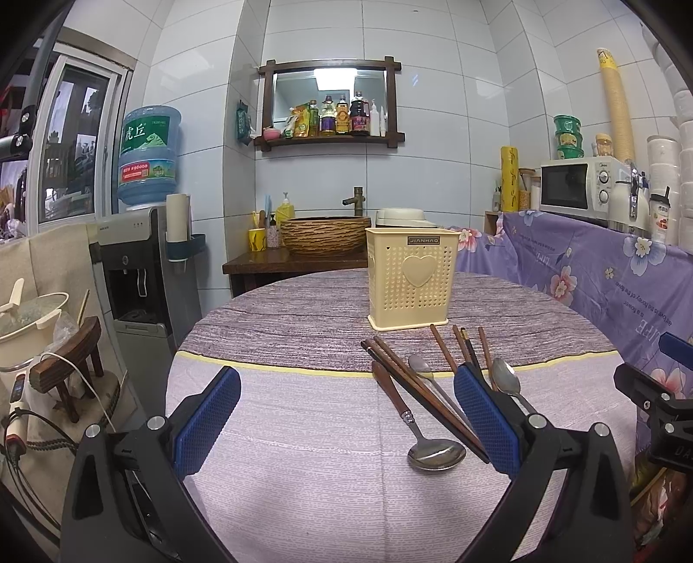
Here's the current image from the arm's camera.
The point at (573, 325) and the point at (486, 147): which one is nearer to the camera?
the point at (573, 325)

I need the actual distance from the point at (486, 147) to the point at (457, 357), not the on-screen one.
1.465 m

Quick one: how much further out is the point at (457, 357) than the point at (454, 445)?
0.155 m

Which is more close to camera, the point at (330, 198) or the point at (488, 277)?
the point at (488, 277)

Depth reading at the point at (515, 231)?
1.070 m

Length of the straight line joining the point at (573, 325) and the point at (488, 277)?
0.321 m

